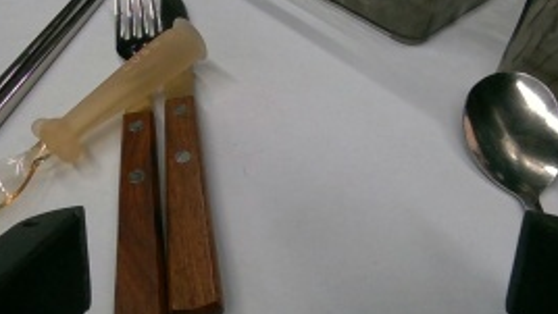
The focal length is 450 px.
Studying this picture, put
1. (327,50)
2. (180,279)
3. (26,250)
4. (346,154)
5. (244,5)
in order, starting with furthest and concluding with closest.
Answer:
(244,5)
(327,50)
(346,154)
(180,279)
(26,250)

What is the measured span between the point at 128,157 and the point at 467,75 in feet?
0.50

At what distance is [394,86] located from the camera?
20.7 centimetres

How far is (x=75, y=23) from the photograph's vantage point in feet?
0.80

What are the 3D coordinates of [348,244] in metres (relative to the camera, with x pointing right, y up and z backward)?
(0.023, -0.030, -0.153)

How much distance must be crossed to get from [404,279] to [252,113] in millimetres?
93

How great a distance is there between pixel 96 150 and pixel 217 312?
0.295ft

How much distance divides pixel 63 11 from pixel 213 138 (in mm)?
134

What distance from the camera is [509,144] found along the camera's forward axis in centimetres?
17.0

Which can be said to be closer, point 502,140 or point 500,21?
point 502,140

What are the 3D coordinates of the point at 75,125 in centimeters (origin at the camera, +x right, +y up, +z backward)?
(-8.0, 1.2, -17.5)

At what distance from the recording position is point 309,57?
0.729 ft

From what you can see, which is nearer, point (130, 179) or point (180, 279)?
point (180, 279)

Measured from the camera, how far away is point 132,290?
131 mm

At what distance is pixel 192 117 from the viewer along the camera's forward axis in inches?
7.11

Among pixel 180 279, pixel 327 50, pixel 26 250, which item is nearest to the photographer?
pixel 26 250

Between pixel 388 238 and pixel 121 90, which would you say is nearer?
pixel 388 238

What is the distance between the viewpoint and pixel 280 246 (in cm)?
15.2

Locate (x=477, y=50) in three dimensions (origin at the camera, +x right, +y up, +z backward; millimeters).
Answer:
(94, 50, -224)

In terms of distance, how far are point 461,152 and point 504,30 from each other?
9.3cm

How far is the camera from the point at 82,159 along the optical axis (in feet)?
0.59

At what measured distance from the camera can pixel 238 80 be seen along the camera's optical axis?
21.1 cm
